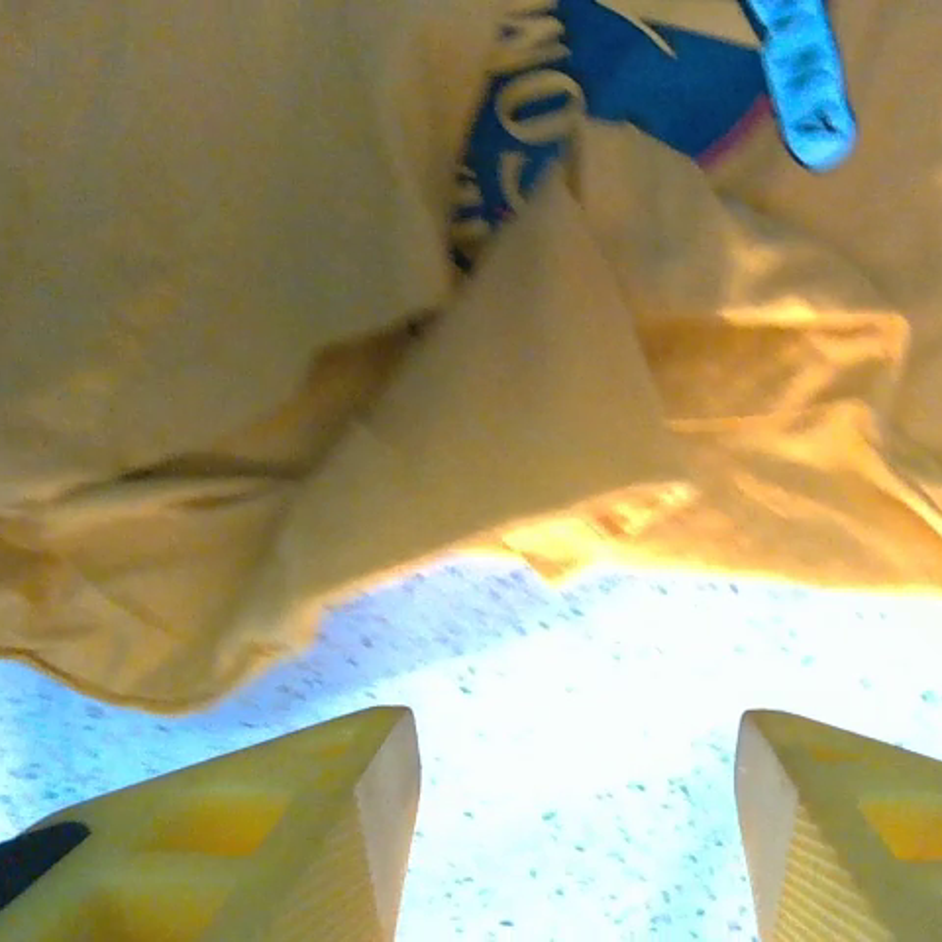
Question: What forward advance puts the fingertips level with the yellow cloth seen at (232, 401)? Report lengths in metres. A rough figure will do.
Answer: 0.13 metres from the fingertips.

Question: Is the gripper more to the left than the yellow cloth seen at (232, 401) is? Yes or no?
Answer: No

